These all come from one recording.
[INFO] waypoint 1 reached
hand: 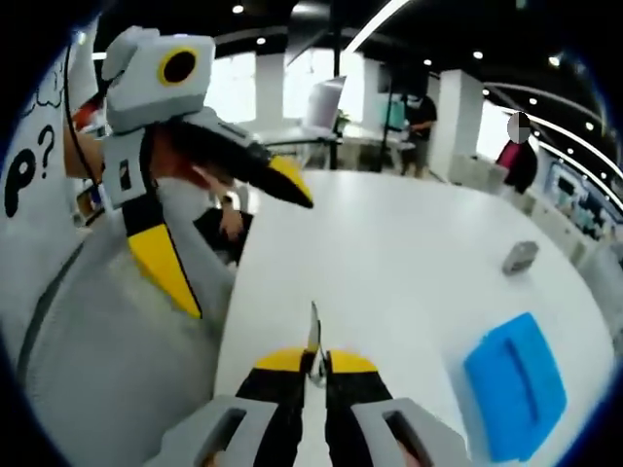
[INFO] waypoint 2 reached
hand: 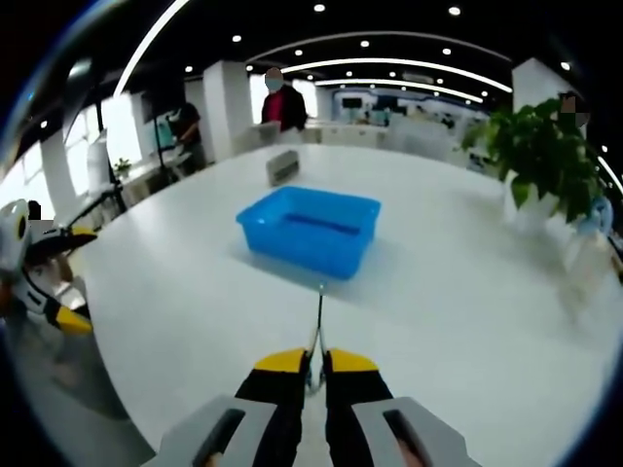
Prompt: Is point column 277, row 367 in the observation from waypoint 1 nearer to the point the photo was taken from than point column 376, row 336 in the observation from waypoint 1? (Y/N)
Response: Y

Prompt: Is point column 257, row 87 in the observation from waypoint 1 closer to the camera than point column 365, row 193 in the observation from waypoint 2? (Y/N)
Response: N

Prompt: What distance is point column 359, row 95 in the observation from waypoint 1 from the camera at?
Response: 131.7 inches

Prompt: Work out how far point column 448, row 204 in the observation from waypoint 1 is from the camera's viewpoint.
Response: 20.8 inches

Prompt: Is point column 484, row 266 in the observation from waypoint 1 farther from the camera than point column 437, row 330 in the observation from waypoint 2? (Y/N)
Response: Y

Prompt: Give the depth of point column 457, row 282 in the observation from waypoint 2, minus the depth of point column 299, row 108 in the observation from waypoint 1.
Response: -124.4 inches

